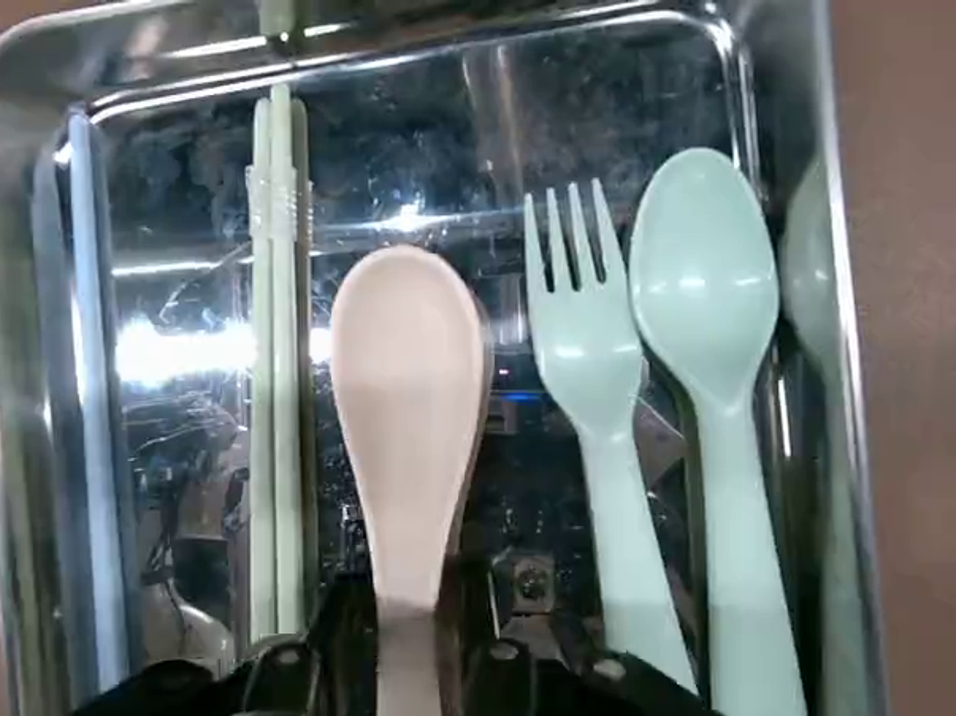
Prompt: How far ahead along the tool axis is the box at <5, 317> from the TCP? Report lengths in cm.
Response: 1.0 cm

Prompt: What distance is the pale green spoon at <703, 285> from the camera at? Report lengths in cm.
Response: 13.6 cm

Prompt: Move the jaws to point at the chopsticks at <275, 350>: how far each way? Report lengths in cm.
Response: 3.8 cm to the left, 6.2 cm up

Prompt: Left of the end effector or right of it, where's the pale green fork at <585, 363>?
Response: Right

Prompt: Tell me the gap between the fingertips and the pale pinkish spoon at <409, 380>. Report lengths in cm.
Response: 5.7 cm

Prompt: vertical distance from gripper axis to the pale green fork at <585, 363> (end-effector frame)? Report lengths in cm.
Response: 6.0 cm up

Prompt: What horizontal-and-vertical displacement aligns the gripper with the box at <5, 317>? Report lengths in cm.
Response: 10.7 cm to the left, 7.1 cm up

